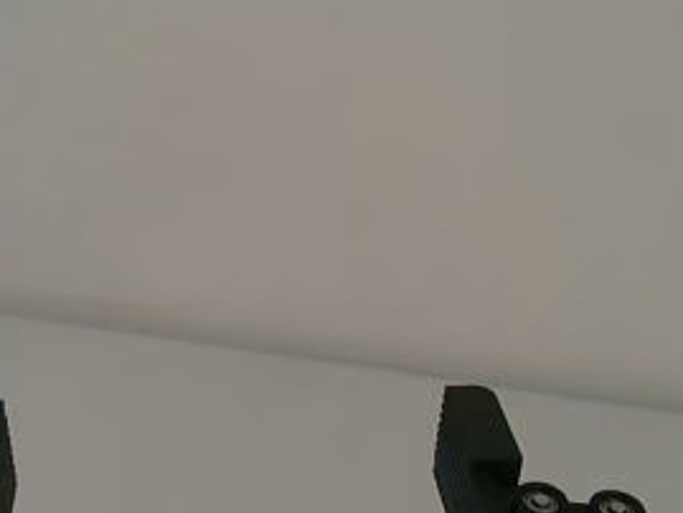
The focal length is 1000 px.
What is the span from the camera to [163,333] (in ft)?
1.60

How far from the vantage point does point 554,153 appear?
1.416 ft

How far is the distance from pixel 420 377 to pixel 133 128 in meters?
0.17

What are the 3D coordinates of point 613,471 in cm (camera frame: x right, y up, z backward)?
(10.3, -8.3, -39.7)

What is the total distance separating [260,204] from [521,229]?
0.376 ft

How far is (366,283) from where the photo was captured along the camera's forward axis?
0.47 m

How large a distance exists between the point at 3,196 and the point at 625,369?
0.30 metres

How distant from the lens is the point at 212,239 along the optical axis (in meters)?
0.47

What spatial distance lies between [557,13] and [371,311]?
152 millimetres

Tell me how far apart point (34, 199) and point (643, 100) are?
0.892ft

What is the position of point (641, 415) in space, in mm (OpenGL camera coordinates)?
(123, -67, -436)

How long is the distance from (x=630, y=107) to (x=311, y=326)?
6.60 inches

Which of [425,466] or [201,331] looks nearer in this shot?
[425,466]

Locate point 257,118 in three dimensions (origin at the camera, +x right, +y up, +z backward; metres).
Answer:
(-0.037, 0.060, -0.438)

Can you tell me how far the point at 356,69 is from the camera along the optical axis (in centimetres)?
42.4

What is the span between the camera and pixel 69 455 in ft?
1.17

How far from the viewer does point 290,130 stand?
0.44 m

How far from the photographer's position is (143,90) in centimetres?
43.8

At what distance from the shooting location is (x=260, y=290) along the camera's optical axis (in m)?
0.47
